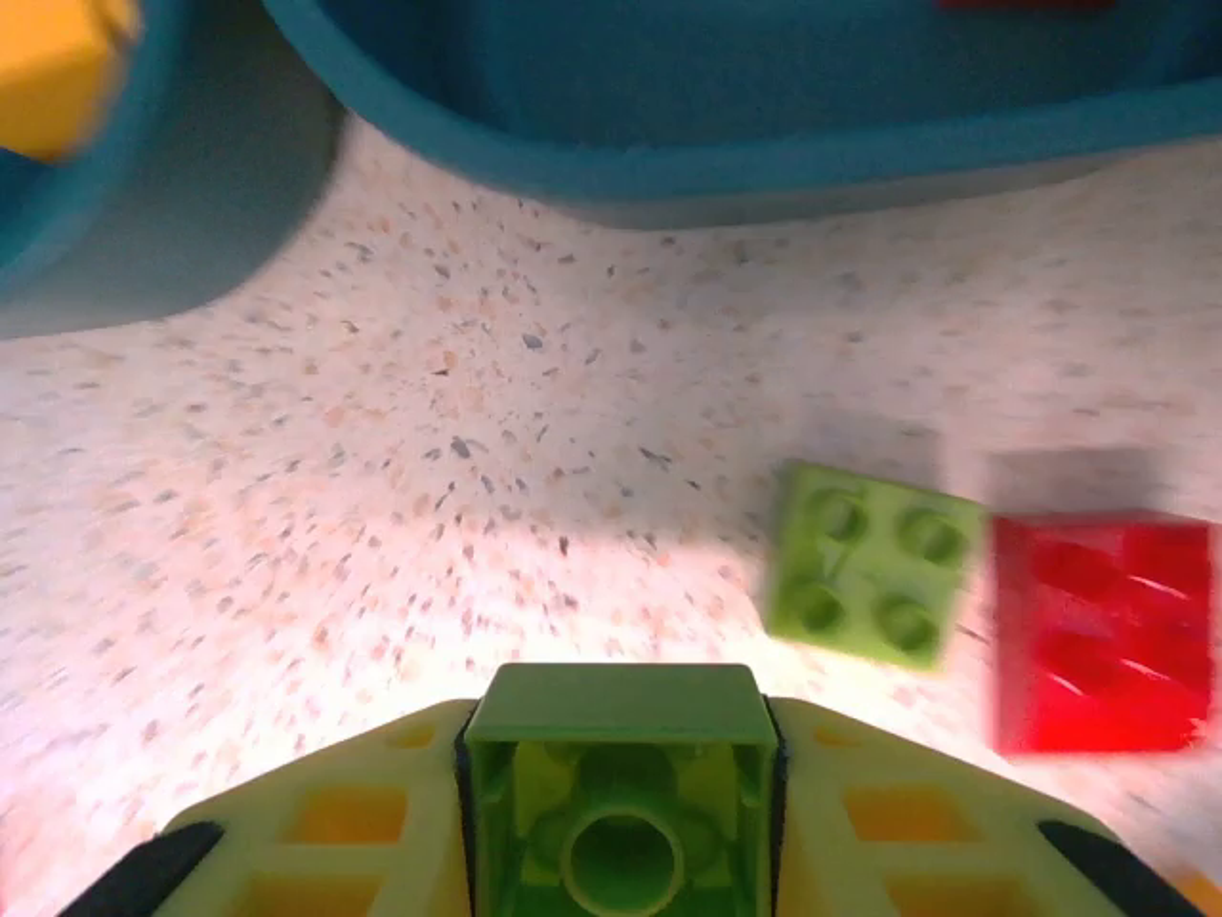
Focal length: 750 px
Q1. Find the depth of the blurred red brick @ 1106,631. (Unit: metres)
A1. 0.127

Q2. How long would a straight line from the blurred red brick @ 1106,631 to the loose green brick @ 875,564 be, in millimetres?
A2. 41

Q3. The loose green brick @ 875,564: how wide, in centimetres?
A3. 3.3

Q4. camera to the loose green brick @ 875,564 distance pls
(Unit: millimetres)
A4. 129

